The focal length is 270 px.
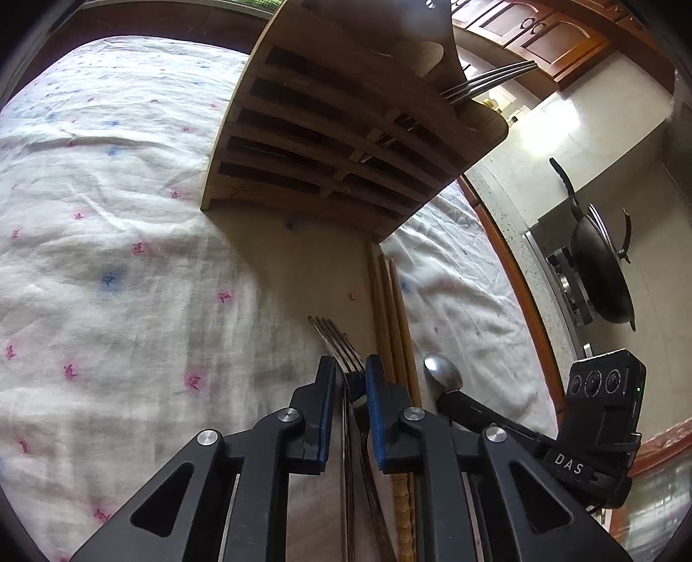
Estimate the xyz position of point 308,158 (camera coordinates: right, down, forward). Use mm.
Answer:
(-22, -72, 126)

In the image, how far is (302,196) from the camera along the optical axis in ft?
0.474

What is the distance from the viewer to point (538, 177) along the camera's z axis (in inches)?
24.22

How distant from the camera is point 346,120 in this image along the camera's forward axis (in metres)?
0.105

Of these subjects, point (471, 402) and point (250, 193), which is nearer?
point (250, 193)

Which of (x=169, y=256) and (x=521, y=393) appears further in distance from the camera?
(x=521, y=393)

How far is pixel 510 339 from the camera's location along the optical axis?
11.76 inches

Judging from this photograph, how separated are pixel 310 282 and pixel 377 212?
7.0cm

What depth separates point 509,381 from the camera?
0.808 ft

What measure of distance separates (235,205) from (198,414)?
0.374 feet

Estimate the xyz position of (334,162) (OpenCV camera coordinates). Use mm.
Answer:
(-9, -70, 126)

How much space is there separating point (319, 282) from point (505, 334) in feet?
0.858

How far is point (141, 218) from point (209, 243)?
42 mm

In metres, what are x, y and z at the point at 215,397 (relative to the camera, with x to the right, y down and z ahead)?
(-0.054, 0.041, 0.092)

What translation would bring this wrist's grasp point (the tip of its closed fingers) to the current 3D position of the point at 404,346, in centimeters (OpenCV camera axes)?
(3.5, -0.2, 3.7)

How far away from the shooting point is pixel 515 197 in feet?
2.253

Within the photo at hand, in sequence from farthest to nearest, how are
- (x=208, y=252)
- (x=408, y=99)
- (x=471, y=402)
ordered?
(x=471, y=402) → (x=208, y=252) → (x=408, y=99)

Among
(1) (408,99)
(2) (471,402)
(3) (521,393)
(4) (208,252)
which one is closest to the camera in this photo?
(1) (408,99)

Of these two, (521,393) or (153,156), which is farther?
(521,393)

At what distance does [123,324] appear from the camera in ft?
0.257

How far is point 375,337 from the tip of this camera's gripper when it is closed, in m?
0.035

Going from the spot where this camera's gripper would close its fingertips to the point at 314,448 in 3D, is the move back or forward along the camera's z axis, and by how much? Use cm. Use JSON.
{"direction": "back", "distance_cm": 6.3}

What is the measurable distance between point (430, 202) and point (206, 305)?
30.8 centimetres

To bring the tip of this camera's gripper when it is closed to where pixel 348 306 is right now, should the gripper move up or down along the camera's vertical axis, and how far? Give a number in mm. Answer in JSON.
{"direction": "up", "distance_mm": 28}

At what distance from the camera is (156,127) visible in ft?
0.409

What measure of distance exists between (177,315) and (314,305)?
0.235ft

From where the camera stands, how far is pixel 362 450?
11.4 centimetres
